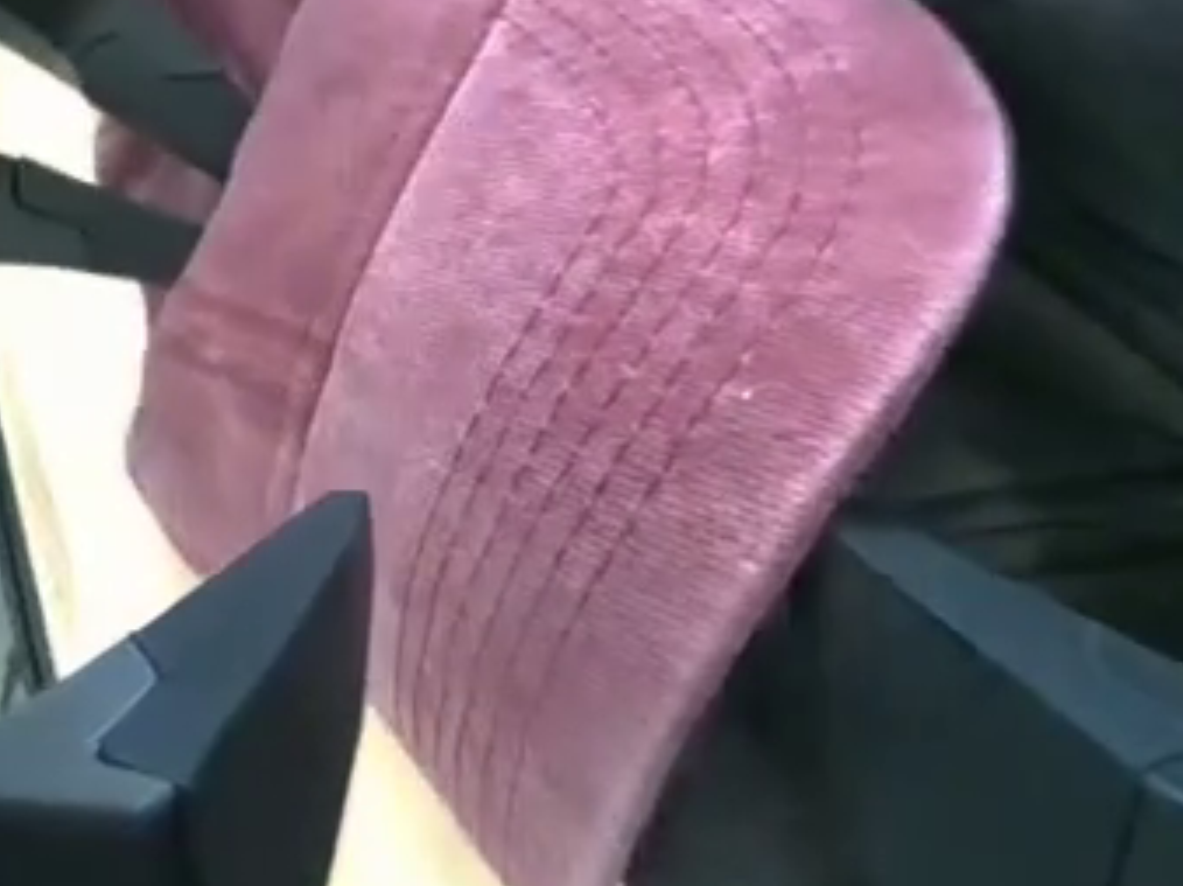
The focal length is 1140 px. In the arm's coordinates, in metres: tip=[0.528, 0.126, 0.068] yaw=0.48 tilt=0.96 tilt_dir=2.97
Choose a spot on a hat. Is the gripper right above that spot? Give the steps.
Hat: at (565, 299)
Where the gripper would land: (623, 561)
Error right in the picture ≈ -0.005 m
Error up in the picture ≈ 0.026 m
Picture right, in the arm's axes = (cos(yaw), sin(yaw)) = (cos(0.48), sin(0.48)) = (0.887, 0.462)
Picture up, in the arm's axes = (-sin(yaw), cos(yaw)) = (-0.462, 0.887)
Move = error right · picture right + error up · picture up = -0.005 · (0.887, 0.462) + 0.026 · (-0.462, 0.887) = (-0.016, 0.021) m
Target = tip + move = (0.528, 0.126) + (-0.016, 0.021) = (0.512, 0.147) m
Length of the move = √((-0.016)² + 0.021²) = 0.026 m
Lined up (within 0.02 m)? 0.026 ≥ 0.02, so no
